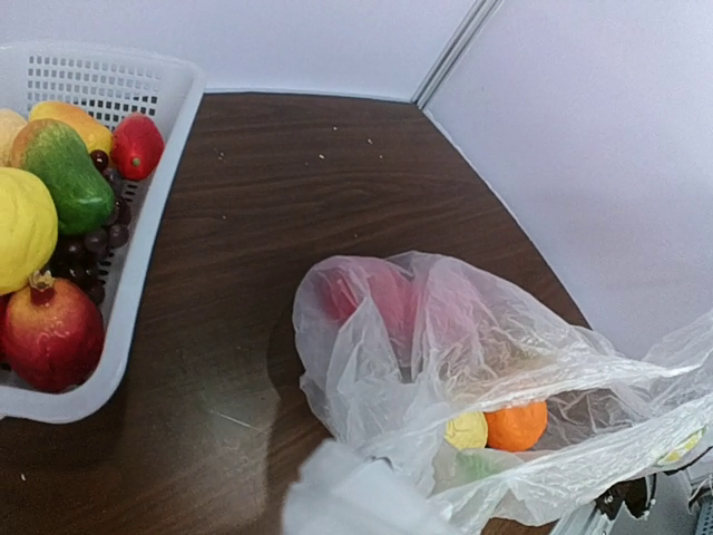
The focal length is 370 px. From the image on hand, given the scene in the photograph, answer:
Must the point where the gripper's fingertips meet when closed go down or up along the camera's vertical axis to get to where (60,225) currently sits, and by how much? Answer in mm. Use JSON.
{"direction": "up", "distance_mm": 88}

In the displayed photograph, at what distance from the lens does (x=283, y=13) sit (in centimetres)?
44.2

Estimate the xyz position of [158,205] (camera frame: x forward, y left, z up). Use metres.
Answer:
(0.210, 0.131, 0.046)

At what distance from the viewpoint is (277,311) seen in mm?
329

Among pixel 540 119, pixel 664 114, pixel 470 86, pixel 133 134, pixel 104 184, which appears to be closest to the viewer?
pixel 104 184

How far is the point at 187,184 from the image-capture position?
360 millimetres

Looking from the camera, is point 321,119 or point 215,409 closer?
point 215,409

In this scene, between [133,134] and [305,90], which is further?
[305,90]

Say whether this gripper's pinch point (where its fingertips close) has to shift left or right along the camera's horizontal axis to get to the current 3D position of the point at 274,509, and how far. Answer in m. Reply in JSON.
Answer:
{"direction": "left", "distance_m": 0.067}

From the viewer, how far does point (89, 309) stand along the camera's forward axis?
7.46 inches

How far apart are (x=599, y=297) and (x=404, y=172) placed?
41.1 centimetres

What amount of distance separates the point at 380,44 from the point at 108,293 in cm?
59.3

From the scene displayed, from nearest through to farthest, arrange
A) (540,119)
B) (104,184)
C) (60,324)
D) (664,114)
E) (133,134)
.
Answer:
(60,324)
(104,184)
(133,134)
(664,114)
(540,119)

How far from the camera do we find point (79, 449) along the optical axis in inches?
7.49

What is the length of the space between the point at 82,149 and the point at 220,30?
1.083 ft

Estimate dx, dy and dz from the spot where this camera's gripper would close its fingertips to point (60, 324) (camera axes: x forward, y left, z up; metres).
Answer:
(0.072, 0.176, 0.027)

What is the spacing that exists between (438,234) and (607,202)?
324 millimetres

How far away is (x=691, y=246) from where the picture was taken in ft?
1.457

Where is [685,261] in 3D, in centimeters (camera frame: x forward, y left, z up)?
(45.5, -51.7, 2.9)

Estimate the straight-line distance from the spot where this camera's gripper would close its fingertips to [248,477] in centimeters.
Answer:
19.2

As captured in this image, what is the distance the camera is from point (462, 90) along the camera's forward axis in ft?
2.298

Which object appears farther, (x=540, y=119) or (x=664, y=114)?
(x=540, y=119)

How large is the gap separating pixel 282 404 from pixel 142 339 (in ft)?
0.407

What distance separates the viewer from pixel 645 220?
0.496 m

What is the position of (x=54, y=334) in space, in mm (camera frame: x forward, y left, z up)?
(161, 178, -32)

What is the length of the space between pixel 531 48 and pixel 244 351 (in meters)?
0.691

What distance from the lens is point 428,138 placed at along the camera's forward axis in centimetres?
65.8
